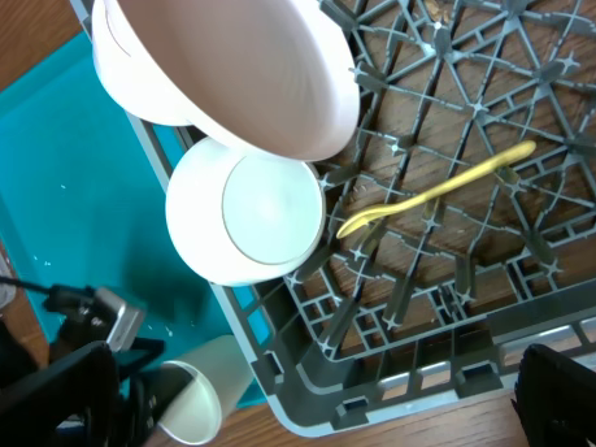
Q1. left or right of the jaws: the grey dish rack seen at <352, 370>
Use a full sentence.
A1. From the hand's current position, the grey dish rack seen at <352, 370> is to the right.

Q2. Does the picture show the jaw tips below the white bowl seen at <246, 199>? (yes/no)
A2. Yes.

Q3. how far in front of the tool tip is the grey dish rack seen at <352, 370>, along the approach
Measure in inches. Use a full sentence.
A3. The grey dish rack seen at <352, 370> lies ahead of the gripper tips, along the gripper axis, by 8.0 inches.

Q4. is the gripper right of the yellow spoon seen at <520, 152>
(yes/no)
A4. No

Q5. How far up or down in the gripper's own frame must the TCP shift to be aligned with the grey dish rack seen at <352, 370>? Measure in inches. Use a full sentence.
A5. The up/down offset of the grey dish rack seen at <352, 370> from the tool axis, in gripper coordinates, is 8.2 inches down.

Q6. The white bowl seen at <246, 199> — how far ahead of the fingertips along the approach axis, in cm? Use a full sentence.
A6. Looking down the gripper's axis, the fingertips are behind the white bowl seen at <246, 199> by 18.2 centimetres.

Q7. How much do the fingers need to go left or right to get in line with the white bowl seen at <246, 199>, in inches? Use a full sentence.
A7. Compared with the fingertips, the white bowl seen at <246, 199> sits off to the side by 1.8 inches left.

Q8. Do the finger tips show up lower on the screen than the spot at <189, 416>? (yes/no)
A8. No.

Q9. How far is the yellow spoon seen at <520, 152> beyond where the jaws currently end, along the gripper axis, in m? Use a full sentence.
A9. The yellow spoon seen at <520, 152> lies ahead of the gripper tips, along the gripper axis, by 0.209 metres.

